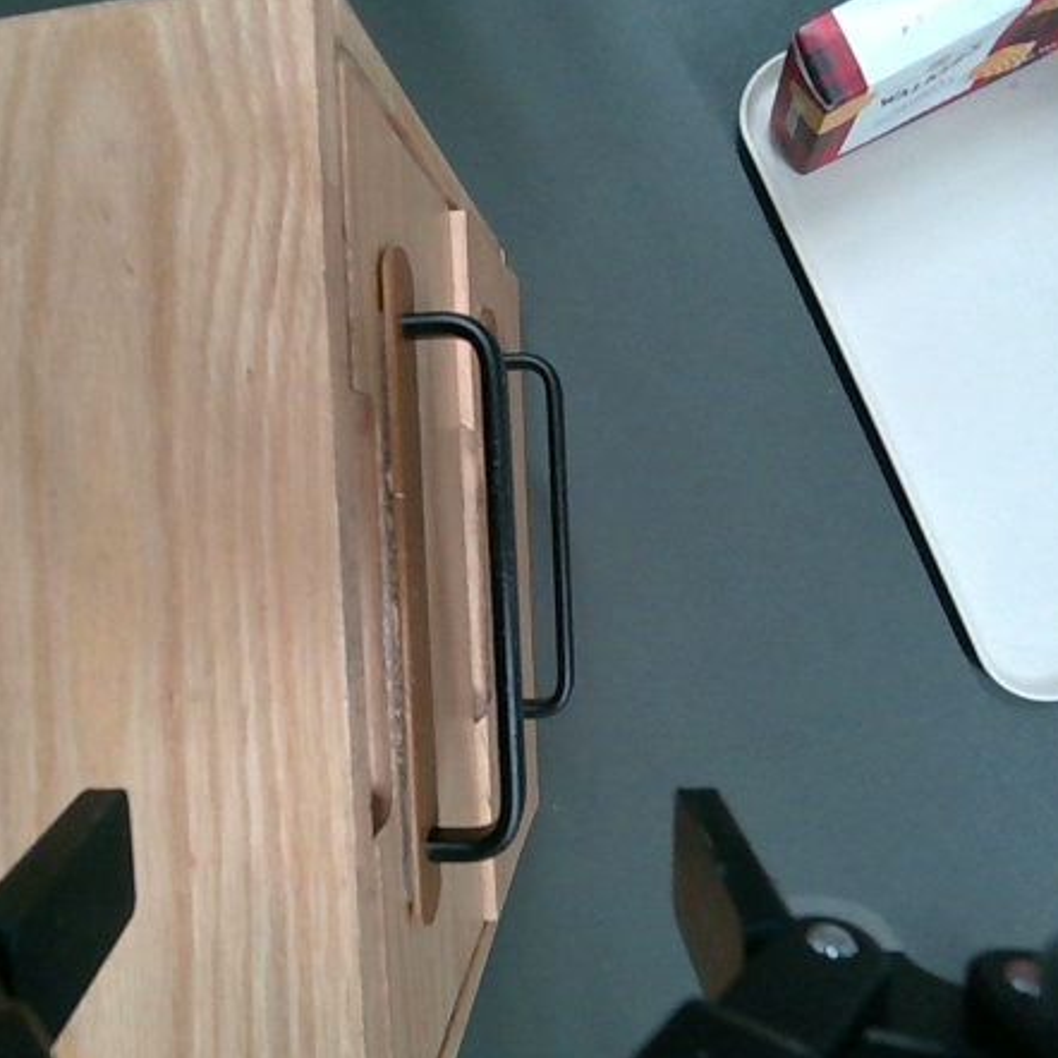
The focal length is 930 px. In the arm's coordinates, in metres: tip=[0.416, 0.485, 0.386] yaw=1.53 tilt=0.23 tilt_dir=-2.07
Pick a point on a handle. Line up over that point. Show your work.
Handle: at (506, 587)
Going straight down, the gripper lands at: (510, 653)
Gap right in the picture: about -0.002 m
Gap up in the picture: about 0.020 m
Picture right, in the arm's axes = (cos(yaw), sin(yaw)) = (cos(1.53), sin(1.53)) = (0.041, 0.999)
Picture up, in the arm's axes = (-sin(yaw), cos(yaw)) = (-0.999, 0.041)
Move = gap right * picture right + gap up * picture up = -0.002 * (0.041, 0.999) + 0.020 * (-0.999, 0.041) = (-0.020, -0.001) m
Target = tip + move = (0.416, 0.485) + (-0.020, -0.001) = (0.396, 0.484) m
Distance to move = sqrt((-0.020)^2 + (-0.001)^2) = 0.02002 m
Lined up before the move (within 0.02 m)? 0.02002 >= 0.02, so no
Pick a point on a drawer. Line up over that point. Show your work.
Drawer: at (436, 393)
Going straight down, the gripper lands at: (510, 653)
Gap right in the picture: about -0.032 m
Gap up in the picture: about 0.083 m
Picture right, in the arm's axes = (cos(yaw), sin(yaw)) = (cos(1.53), sin(1.53)) = (0.041, 0.999)
Picture up, in the arm's axes = (-sin(yaw), cos(yaw)) = (-0.999, 0.041)
Move = gap right * picture right + gap up * picture up = -0.032 * (0.041, 0.999) + 0.083 * (-0.999, 0.041) = (-0.084, -0.029) m
Target = tip + move = (0.416, 0.485) + (-0.084, -0.029) = (0.332, 0.456) m
Distance to move = sqrt((-0.084)^2 + (-0.029)^2) = 0.089 m
Lined up before the move (within 0.02 m)? 0.089 >= 0.02, so no
